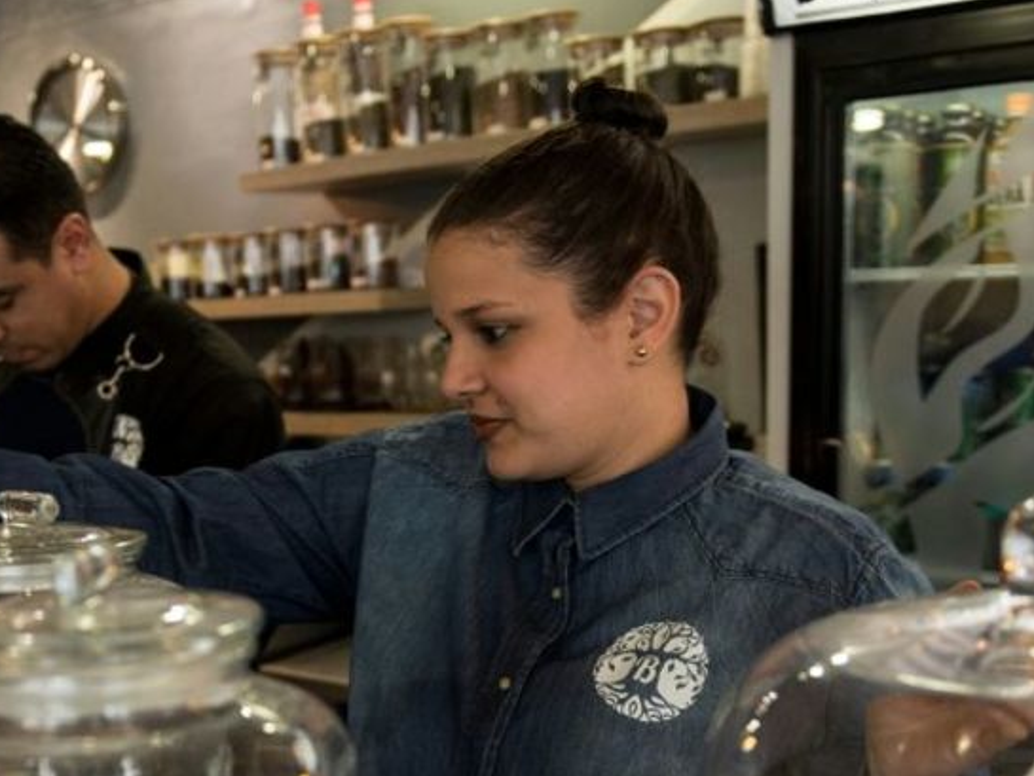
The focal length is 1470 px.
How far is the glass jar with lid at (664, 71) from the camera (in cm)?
323.4
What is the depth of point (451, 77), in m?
3.559
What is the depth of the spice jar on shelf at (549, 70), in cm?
341.8
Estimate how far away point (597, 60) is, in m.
3.336
